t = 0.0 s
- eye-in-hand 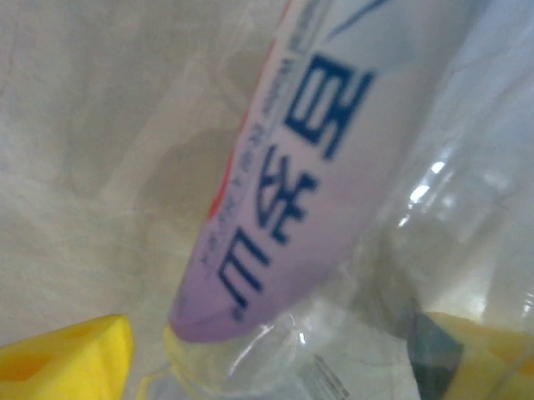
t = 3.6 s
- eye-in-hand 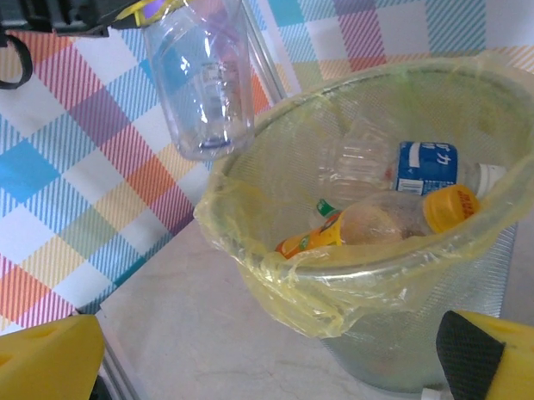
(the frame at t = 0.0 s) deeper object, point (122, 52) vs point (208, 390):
point (208, 390)
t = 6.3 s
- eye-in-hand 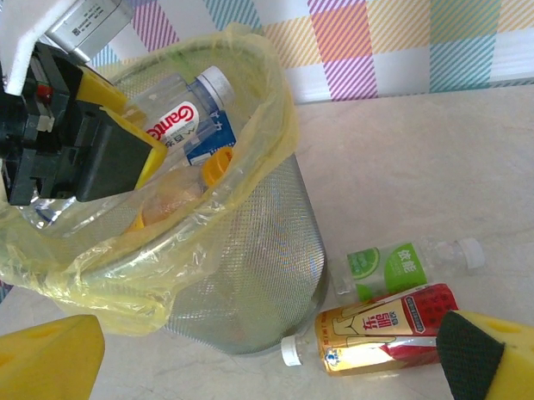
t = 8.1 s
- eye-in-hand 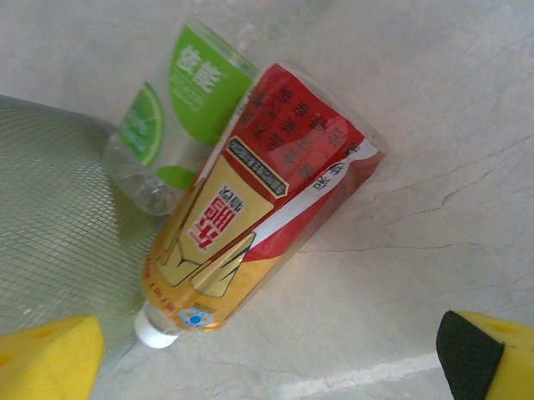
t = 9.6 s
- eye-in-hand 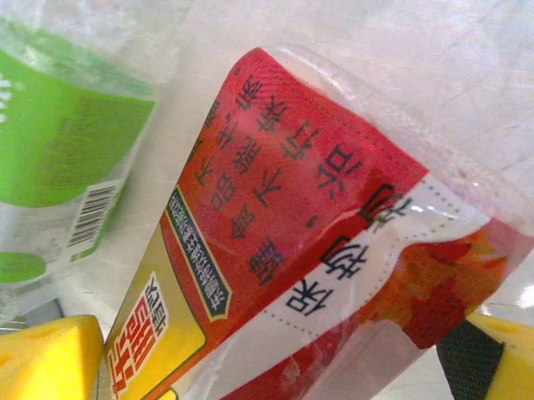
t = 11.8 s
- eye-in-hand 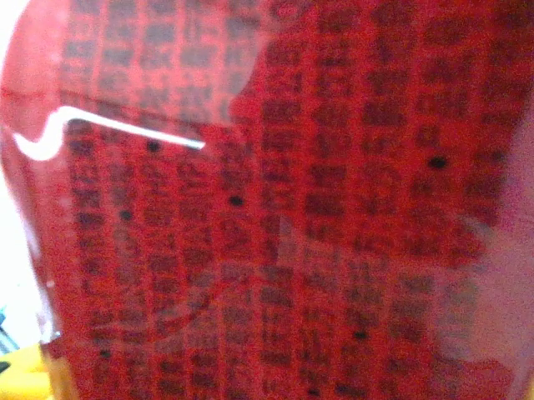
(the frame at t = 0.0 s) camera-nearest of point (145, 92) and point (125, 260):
point (145, 92)
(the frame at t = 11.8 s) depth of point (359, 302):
5 cm
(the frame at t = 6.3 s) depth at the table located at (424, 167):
49 cm
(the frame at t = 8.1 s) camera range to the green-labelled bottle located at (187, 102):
17 cm
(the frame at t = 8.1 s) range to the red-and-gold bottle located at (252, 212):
15 cm
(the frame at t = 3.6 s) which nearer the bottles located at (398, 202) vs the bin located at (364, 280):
the bin
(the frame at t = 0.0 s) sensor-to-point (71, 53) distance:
7 cm
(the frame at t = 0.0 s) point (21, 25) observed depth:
7 cm
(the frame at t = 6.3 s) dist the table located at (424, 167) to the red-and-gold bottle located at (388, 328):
27 cm
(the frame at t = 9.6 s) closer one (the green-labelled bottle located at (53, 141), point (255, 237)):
point (255, 237)
